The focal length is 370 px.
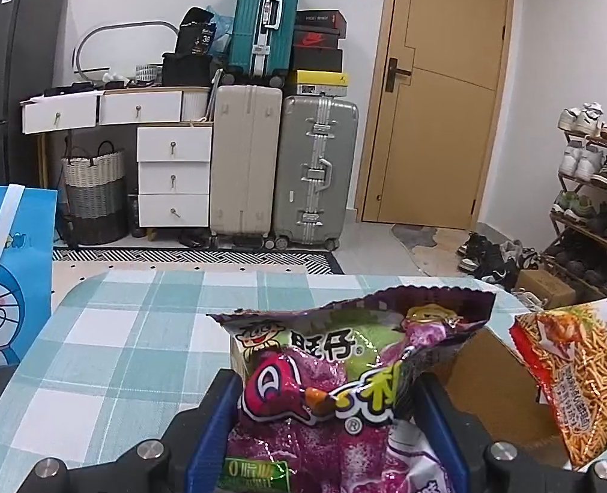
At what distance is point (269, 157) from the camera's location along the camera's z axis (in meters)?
1.925

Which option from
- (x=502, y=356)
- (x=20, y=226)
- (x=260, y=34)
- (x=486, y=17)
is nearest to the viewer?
(x=502, y=356)

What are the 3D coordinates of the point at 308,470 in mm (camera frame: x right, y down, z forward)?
(1, 69, 99)

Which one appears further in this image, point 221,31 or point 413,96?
point 413,96

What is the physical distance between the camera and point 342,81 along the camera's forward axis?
195.9cm

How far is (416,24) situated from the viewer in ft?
7.530

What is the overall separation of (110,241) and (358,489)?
227.5 centimetres

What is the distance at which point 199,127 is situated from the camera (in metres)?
1.828

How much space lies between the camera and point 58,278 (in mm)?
1635

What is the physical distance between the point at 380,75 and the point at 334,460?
269.5 cm

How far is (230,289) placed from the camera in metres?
0.607

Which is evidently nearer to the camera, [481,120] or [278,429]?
[278,429]

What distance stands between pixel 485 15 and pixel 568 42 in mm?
728

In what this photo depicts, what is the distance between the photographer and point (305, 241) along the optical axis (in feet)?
6.790

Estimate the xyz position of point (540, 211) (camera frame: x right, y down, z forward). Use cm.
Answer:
(170.8, -29.2, 228.8)

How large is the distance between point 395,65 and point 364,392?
2743 mm

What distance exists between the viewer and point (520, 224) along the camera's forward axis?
8.170ft

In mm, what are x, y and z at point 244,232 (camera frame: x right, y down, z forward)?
(-333, -83, 2055)

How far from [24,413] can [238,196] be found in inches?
68.28

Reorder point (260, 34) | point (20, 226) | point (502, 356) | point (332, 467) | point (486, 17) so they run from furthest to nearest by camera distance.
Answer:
point (486, 17)
point (260, 34)
point (20, 226)
point (502, 356)
point (332, 467)

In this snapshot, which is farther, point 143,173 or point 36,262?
point 143,173

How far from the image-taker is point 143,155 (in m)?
1.824

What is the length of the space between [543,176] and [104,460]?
2.867 m
